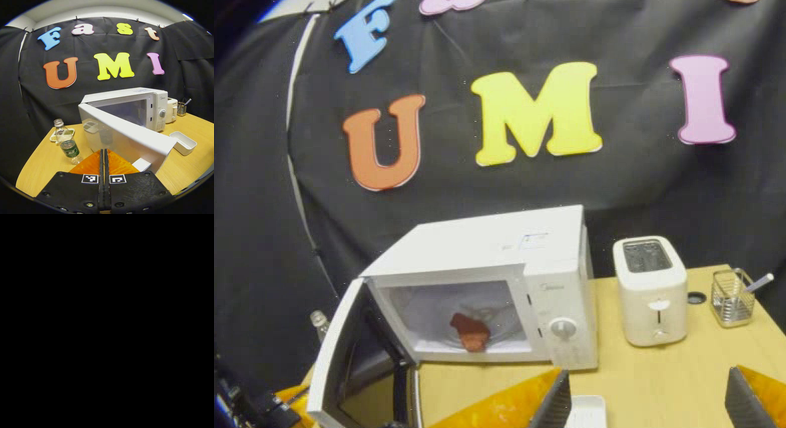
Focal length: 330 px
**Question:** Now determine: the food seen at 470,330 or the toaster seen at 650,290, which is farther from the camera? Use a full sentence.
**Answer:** Measured from the camera, the farther of the food seen at 470,330 and the toaster seen at 650,290 is the food.

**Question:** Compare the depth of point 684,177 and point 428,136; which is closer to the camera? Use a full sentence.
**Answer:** When point 684,177 and point 428,136 are compared by distance to the camera, the closer is point 684,177.

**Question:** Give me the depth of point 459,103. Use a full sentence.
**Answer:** Seen from the camera, point 459,103 lies at a depth of 0.906 m.

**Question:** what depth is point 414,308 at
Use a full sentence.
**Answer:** From the lens, point 414,308 is about 0.664 m away.

